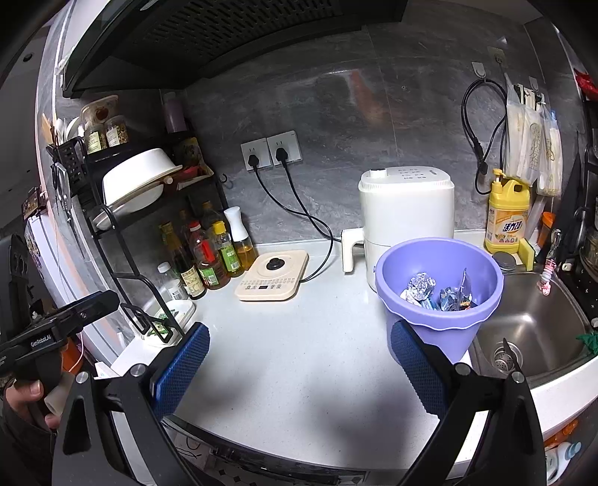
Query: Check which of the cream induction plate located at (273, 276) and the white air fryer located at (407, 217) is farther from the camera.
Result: The cream induction plate
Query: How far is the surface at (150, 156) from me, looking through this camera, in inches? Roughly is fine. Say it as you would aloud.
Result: Fifteen inches
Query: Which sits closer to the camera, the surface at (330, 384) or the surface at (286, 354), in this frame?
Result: The surface at (330, 384)
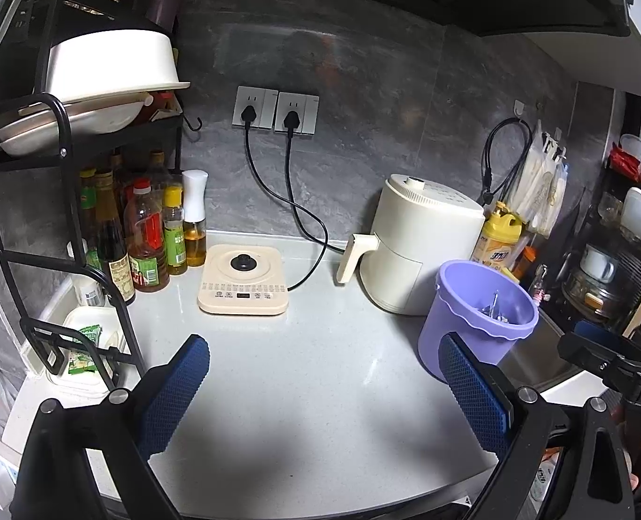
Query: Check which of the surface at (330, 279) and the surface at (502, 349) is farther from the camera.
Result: The surface at (330, 279)
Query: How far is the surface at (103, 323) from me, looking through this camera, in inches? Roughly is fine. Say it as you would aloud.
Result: Fifteen inches
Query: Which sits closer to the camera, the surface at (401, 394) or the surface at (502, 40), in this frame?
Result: The surface at (401, 394)
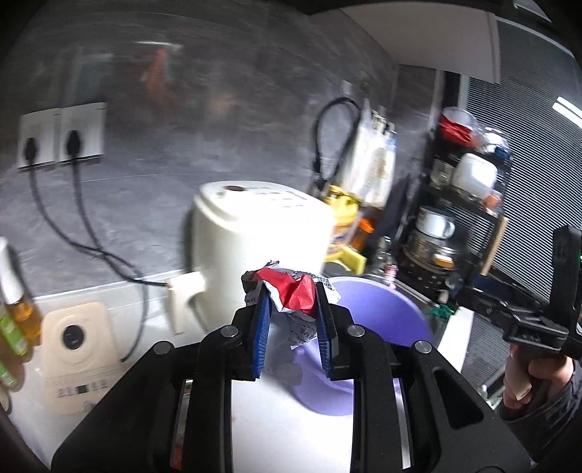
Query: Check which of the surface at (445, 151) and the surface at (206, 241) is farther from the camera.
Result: The surface at (445, 151)
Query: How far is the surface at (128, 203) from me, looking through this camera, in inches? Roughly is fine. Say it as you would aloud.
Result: Twelve inches
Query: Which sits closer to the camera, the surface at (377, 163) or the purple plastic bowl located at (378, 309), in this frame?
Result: The purple plastic bowl located at (378, 309)
